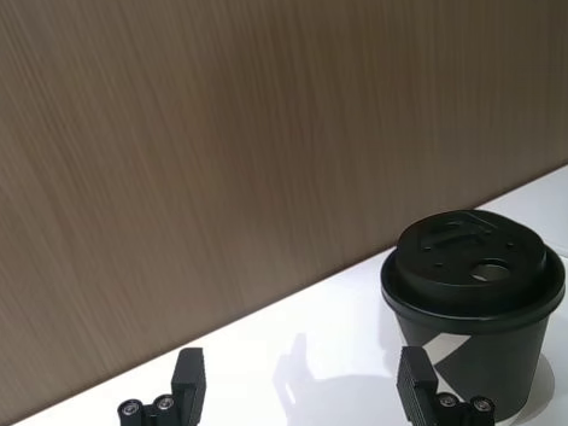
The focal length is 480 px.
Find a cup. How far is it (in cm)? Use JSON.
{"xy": [472, 280], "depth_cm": 21.0}
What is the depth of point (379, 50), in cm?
38.3
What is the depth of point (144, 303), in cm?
37.5
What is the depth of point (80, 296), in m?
0.349
